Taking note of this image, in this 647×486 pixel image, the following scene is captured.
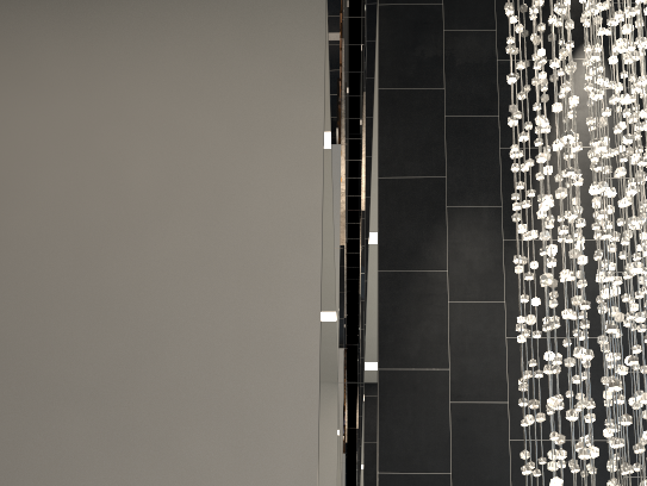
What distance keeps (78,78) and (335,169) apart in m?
1.58

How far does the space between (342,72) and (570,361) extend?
2.77m

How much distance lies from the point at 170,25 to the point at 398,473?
9.74ft

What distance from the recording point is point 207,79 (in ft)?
20.3

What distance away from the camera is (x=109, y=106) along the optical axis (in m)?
6.13

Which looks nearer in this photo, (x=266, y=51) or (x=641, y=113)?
(x=641, y=113)

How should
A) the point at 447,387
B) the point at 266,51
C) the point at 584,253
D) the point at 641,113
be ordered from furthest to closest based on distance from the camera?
the point at 266,51
the point at 584,253
the point at 447,387
the point at 641,113

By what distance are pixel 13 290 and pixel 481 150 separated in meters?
2.64

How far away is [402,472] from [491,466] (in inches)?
17.6

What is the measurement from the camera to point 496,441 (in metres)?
5.10

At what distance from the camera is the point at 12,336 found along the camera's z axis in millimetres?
5453

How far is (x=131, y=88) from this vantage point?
6183mm

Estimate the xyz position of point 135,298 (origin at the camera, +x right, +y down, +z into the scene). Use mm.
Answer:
(-999, 290, 5544)

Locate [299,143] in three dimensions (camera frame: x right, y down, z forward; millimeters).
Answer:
(-132, -521, 5976)

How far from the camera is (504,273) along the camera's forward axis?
18.2 ft

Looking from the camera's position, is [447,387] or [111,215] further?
[111,215]

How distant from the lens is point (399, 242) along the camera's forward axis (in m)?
5.66

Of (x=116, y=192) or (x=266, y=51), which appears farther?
(x=266, y=51)

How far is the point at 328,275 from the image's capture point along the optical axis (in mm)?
5575

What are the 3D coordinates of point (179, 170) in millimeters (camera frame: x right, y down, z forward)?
(-792, -377, 5915)

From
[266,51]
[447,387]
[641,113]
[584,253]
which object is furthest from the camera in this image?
[266,51]

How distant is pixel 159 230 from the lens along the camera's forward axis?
5.74 m

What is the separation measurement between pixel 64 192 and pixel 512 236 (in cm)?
244
